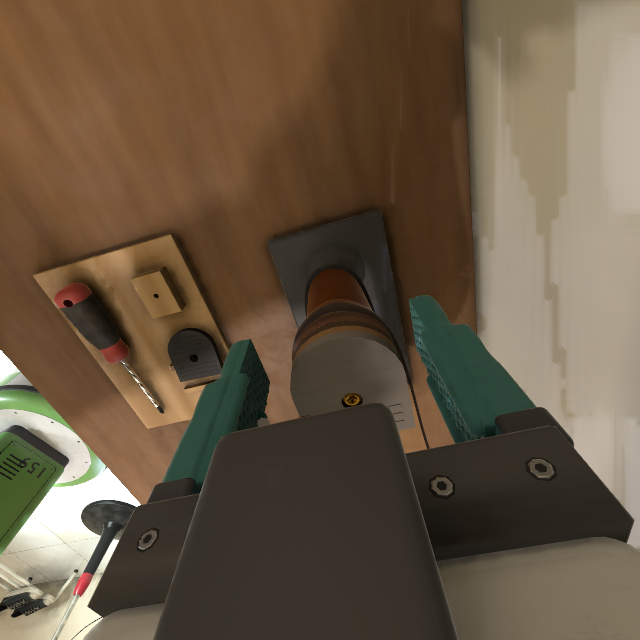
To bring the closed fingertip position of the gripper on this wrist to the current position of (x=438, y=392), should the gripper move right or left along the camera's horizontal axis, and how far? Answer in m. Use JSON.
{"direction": "right", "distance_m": 0.038}

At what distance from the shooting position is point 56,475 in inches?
35.79

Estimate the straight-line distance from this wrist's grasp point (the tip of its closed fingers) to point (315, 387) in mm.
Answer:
25

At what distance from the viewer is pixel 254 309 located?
0.40m

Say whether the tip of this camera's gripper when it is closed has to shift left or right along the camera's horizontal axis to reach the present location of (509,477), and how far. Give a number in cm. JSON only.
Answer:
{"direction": "right", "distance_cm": 2.7}

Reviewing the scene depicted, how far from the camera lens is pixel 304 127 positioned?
0.31 meters

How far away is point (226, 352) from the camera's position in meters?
0.42

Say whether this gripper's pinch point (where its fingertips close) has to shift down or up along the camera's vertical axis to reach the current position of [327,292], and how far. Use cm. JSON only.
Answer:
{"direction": "up", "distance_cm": 2.9}

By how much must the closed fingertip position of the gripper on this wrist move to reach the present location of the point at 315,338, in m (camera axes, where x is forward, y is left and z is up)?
(0.004, 0.009, 0.002)

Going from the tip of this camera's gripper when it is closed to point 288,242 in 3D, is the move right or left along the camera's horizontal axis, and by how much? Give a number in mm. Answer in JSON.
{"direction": "left", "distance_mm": 40}

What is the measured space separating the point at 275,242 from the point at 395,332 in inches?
7.06

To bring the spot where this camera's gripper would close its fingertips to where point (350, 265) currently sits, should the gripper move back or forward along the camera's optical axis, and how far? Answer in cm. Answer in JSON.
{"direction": "forward", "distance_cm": 18.9}

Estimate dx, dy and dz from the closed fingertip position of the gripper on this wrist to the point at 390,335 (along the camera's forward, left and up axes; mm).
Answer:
(21, -31, 3)

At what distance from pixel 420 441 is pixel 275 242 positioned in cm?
23.6

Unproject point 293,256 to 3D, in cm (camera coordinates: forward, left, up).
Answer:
(35.3, 2.9, 6.9)

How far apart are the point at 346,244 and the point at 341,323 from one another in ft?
0.66

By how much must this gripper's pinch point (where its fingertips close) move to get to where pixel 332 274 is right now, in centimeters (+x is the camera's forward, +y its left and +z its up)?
(7.6, -0.2, 4.4)

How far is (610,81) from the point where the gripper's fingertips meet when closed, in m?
0.18

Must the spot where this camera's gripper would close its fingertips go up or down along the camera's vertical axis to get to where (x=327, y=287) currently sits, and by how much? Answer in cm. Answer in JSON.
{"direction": "up", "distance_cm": 3.3}

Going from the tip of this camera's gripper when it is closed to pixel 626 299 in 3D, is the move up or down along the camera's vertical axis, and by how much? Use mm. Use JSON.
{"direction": "up", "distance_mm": 22}
